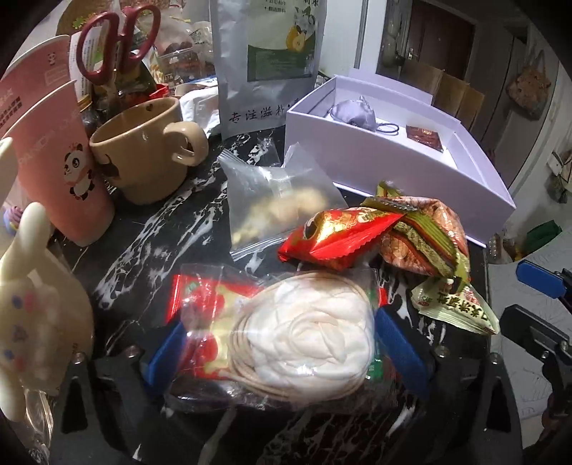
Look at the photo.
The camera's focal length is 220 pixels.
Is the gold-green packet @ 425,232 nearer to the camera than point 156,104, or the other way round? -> the gold-green packet @ 425,232
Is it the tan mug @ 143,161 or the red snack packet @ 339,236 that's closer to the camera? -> the red snack packet
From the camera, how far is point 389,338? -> 0.087 m
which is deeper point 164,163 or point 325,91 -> point 325,91
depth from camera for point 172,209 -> 0.166 m
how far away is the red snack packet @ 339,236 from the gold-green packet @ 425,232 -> 0.052 m
